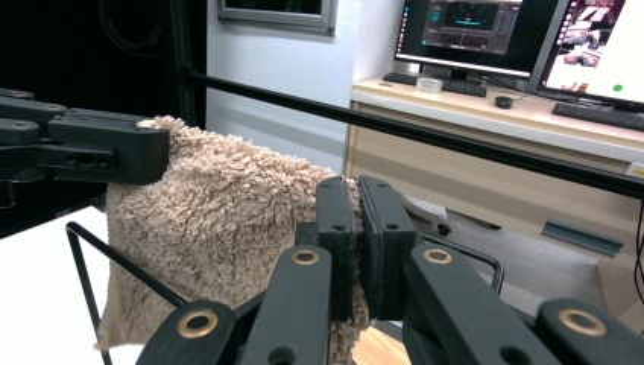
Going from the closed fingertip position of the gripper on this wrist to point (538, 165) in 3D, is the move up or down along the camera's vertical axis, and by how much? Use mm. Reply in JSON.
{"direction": "up", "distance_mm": 49}

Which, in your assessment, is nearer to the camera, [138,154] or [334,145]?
[138,154]

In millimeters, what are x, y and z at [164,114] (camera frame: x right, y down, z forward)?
(-772, -331, 1622)

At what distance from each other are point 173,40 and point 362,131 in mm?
874

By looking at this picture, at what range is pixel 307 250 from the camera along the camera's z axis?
0.07 metres

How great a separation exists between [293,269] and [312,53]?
4.708ft

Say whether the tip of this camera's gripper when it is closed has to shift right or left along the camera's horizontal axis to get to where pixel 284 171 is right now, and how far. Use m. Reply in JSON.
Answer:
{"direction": "left", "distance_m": 0.023}

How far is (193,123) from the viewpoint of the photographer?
5.089 ft

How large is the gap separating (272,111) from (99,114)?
5.026 feet

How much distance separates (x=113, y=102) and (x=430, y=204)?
63.23 inches

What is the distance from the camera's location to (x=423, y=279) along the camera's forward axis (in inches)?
2.53

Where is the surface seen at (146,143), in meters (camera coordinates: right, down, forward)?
(-0.070, -0.015, 0.131)

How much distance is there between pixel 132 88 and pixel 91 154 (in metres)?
1.57

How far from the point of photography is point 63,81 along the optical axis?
4.055 ft

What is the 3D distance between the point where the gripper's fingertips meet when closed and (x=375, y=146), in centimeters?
135.2

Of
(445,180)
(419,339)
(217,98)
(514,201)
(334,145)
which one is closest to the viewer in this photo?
(419,339)

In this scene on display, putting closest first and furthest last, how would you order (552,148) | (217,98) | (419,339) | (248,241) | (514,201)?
1. (419,339)
2. (248,241)
3. (552,148)
4. (514,201)
5. (217,98)

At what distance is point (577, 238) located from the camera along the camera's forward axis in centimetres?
112.8

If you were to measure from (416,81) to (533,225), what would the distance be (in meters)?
0.74

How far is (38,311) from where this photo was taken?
41.8cm

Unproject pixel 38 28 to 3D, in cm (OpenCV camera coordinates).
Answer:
(-97.4, -53.0, 113.2)

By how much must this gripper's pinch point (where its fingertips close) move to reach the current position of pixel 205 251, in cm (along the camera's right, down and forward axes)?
(-5.1, 1.9, 0.9)

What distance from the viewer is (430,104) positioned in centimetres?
121.4

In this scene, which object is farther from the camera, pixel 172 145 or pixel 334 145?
pixel 334 145

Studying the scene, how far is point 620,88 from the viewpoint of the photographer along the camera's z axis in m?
1.18

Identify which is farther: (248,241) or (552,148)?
(552,148)

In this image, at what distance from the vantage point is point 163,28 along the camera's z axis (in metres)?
1.36
